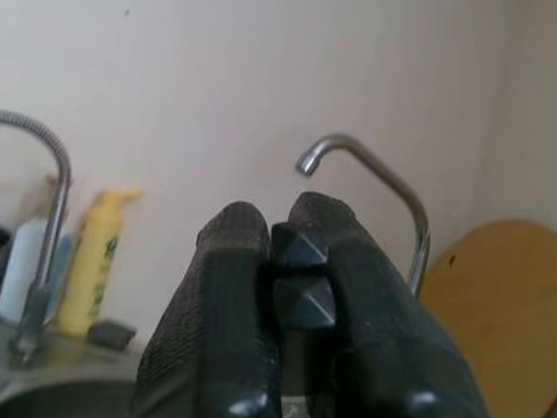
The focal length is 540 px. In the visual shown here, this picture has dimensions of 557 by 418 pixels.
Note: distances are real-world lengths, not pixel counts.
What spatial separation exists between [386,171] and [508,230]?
0.15 metres

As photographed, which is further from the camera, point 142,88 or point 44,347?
point 142,88

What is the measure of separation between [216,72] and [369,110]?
232mm

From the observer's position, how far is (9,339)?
1.960 ft

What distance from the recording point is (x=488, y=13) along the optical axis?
831 mm

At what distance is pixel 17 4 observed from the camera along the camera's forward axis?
72.9cm

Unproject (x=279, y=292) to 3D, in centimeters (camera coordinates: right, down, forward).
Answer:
(0.0, 1.0, 6.8)

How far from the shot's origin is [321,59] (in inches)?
30.96

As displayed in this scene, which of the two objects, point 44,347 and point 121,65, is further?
point 121,65

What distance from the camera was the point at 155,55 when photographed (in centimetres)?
75.0

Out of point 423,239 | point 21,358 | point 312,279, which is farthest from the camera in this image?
point 423,239

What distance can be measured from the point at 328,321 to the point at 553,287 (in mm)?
550

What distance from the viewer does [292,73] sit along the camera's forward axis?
0.78 meters

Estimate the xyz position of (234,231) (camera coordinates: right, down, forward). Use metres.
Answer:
(-0.007, 0.003, 0.080)

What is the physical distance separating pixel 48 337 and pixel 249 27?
0.51 metres

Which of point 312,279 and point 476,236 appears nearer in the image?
point 312,279

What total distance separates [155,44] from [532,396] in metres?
0.63

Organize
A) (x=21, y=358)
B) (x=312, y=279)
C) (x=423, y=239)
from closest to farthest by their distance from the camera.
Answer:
(x=312, y=279) → (x=21, y=358) → (x=423, y=239)

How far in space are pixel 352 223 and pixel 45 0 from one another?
0.80 metres

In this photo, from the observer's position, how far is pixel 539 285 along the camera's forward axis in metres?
0.56

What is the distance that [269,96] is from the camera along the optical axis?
770mm

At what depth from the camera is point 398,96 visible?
2.629 feet

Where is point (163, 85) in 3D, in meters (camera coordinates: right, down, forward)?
(-0.166, -0.177, 0.744)
